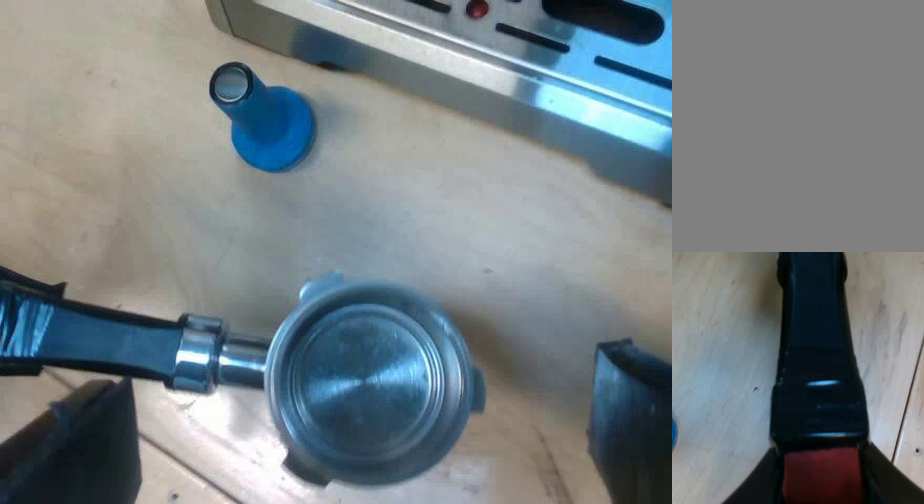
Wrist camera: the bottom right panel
Taking 14 centimetres as the threshold, is the handle at (814, 331) beyond it from the camera?
=> No
70 centimetres: is the pale wooden table at (702, 331) farther than that from the camera?
=> No
Relative to the camera, is pixel (783, 431) farther off than pixel (761, 376)?
=> No
Range to pixel (917, 420)?
=> ~26.0 centimetres
Check the photo: how much farther is pixel (693, 263) than pixel (846, 382)?
=> ~21.1 centimetres
Estimate the camera's range to pixel (783, 373).
=> ~9.1 centimetres
Estimate depth: pixel (722, 416).
=> ~26.4 centimetres
